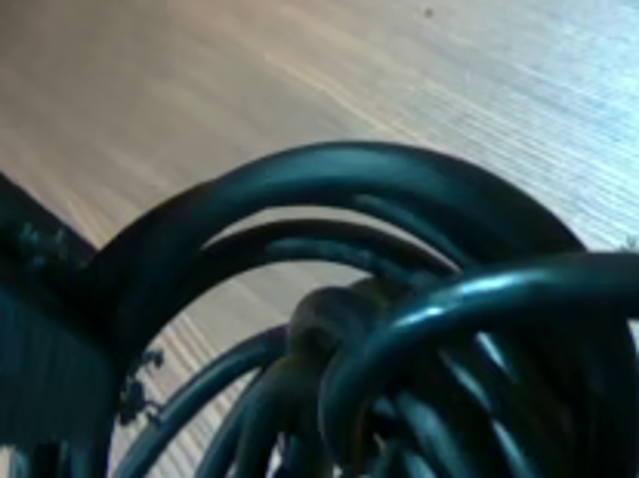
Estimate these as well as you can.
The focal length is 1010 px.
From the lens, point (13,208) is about 6.1 inches away.
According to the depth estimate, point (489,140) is 16.4 inches from the camera.
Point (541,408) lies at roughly 4.2 inches from the camera.
